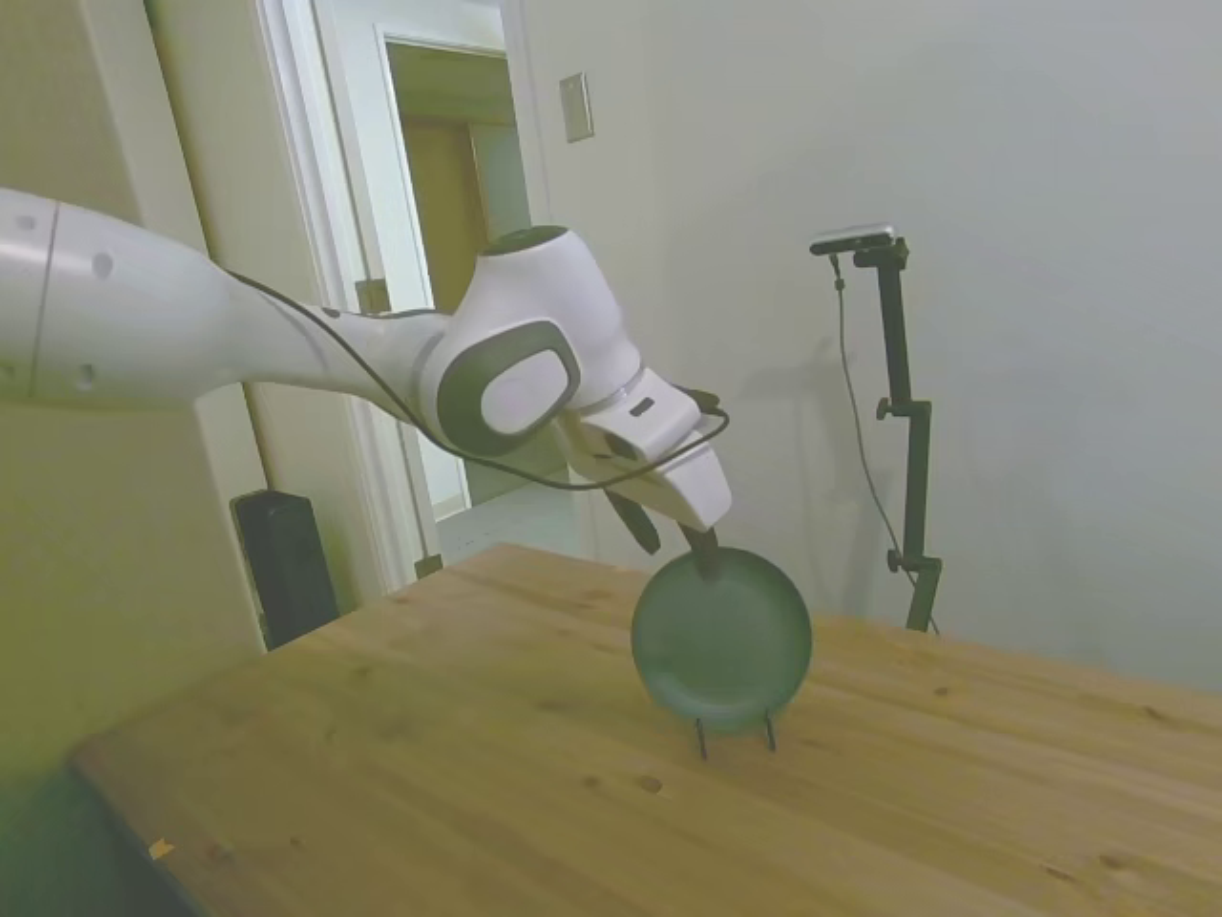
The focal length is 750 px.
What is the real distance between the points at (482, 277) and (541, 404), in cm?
9.9
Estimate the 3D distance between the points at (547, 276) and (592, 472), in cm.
23.1
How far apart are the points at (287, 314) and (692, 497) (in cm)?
32.5
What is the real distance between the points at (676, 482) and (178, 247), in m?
0.36
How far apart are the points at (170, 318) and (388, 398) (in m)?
0.21
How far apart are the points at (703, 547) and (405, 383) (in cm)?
29.1
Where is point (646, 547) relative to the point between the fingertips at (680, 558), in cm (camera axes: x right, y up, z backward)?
-3.2, 0.8, -2.4
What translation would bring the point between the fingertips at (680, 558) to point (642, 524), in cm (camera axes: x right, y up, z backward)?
-3.7, 3.2, -1.4
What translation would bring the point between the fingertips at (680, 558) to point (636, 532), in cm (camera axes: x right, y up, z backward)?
-4.2, 2.5, -1.3
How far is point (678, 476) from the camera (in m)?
0.57
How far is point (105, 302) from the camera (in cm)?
37.4
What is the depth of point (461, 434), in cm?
51.9
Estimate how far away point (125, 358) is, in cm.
38.6
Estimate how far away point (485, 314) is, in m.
0.52
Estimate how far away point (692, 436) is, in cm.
58.5
